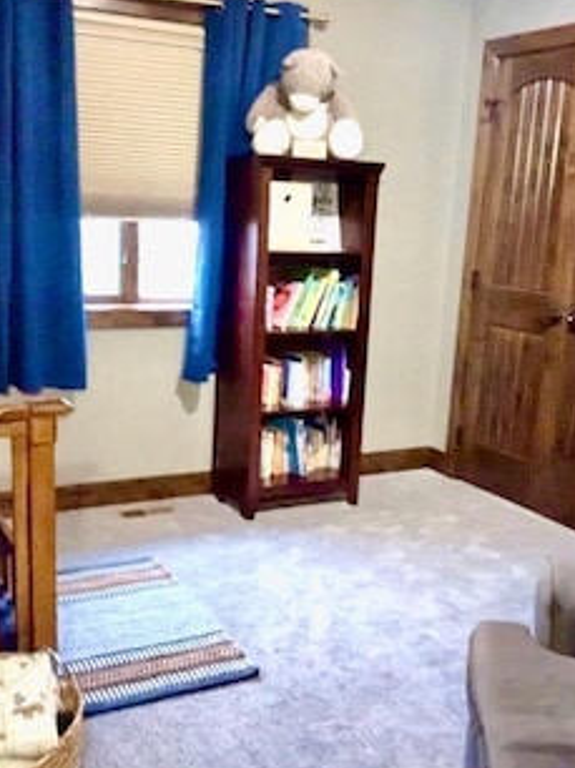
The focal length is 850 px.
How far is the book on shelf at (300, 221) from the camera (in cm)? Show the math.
Opposite edges: (267, 218), (340, 218)
Physical span ~ 29.2 cm
Apparent span = 340 - 267 = 73 px
Depth = focal length * physical span / apparent span = 850 * 29.2 / 73 = 340.0 cm
